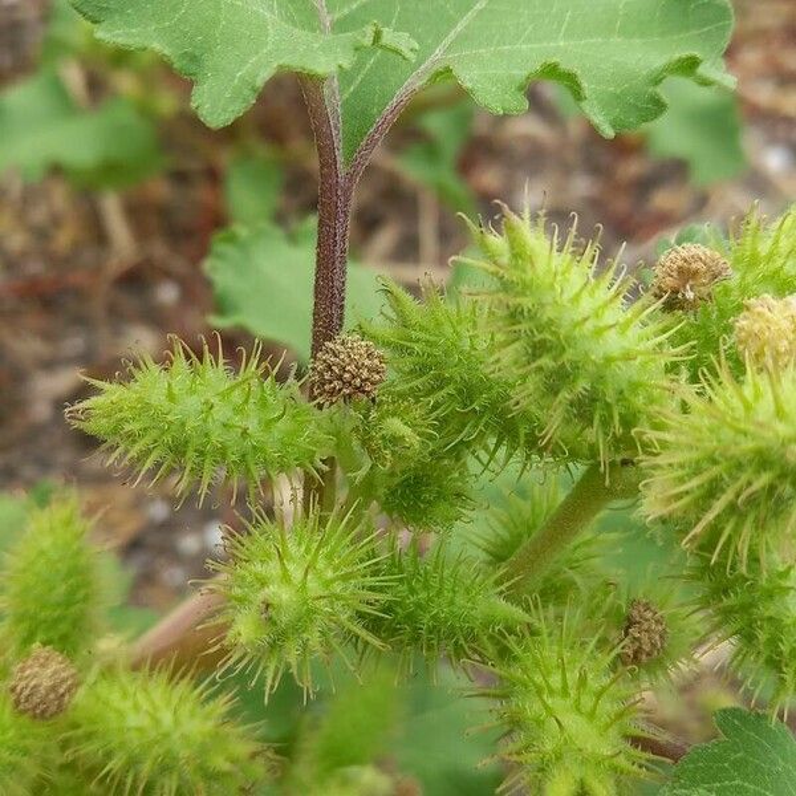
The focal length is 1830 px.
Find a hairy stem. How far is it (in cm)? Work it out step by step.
Position in the image: (328, 215)
Edges: (323, 82), (331, 337)
Apparent span = √((331 - 323)² + (337 - 82)²) = 255 px
Physical span ≈ 2.1 cm
Distance from the camera = focal length × physical span / apparent span = 1830 × 2.1 / 255 = 15.1 cm
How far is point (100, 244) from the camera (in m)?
0.291
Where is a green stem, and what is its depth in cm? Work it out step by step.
Position in the image: (571, 520)
Edges: (507, 581), (630, 464)
Apparent span = √((630 - 507)² + (581 - 464)²) = 170 px
Physical span ≈ 1.4 cm
Distance from the camera = focal length × physical span / apparent span = 1830 × 1.4 / 170 = 15.1 cm
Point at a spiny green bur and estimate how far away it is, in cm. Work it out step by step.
Position in the image: (204, 421)
Edges: (72, 407), (327, 434)
Apparent span = √((327 - 72)² + (434 - 407)²) = 256 px
Physical span ≈ 2.0 cm
Distance from the camera = focal length × physical span / apparent span = 1830 × 2.0 / 256 = 14.3 cm
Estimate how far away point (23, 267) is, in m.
0.286
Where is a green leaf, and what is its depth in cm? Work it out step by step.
Position in the image: (277, 283)
Edges: (204, 264), (380, 309)
Apparent span = √((380 - 204)² + (309 - 264)²) = 182 px
Physical span ≈ 2.1 cm
Distance from the camera = focal length × physical span / apparent span = 1830 × 2.1 / 182 = 21.1 cm
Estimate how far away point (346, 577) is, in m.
0.140
